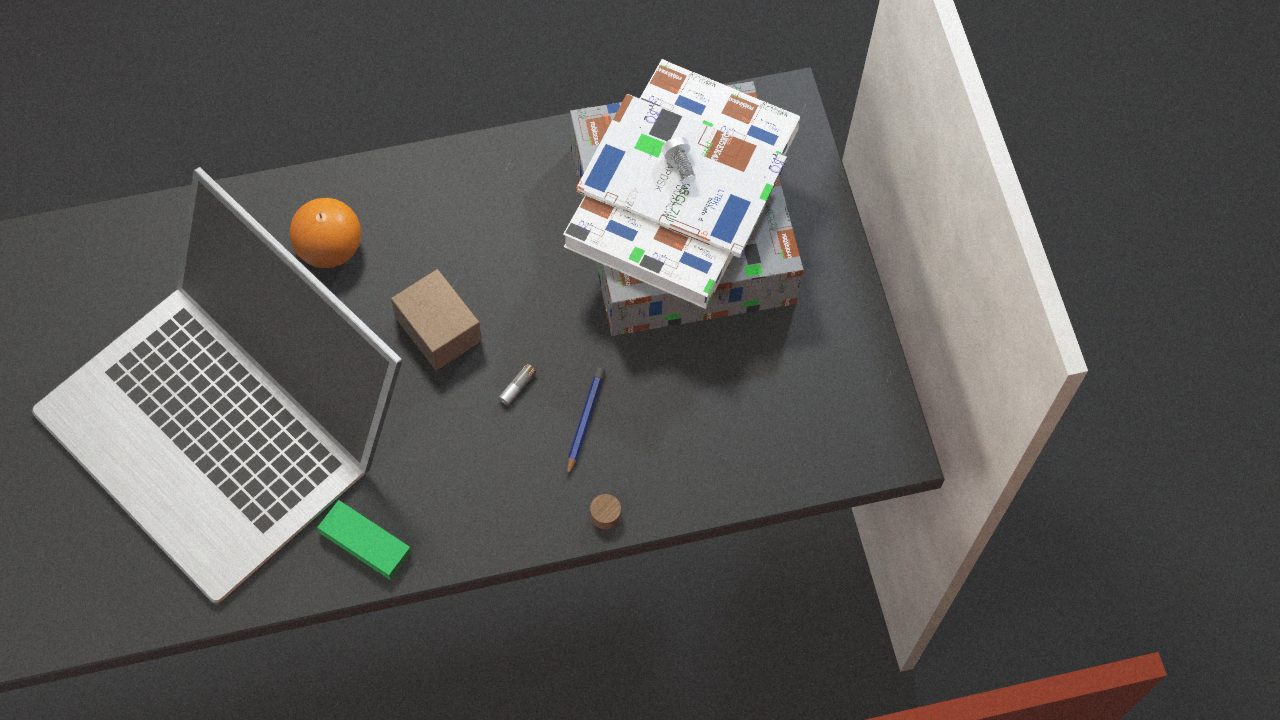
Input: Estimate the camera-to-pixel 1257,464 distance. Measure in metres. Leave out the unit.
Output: 2.92
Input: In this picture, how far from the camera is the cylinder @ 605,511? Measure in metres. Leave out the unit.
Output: 1.98
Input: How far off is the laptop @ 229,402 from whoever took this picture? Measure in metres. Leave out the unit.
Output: 2.03
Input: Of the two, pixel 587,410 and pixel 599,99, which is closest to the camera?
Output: pixel 587,410
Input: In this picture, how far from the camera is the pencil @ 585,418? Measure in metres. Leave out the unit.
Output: 2.03
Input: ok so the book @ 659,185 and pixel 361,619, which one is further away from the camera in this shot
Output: pixel 361,619
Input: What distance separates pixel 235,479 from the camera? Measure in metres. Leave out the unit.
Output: 1.99
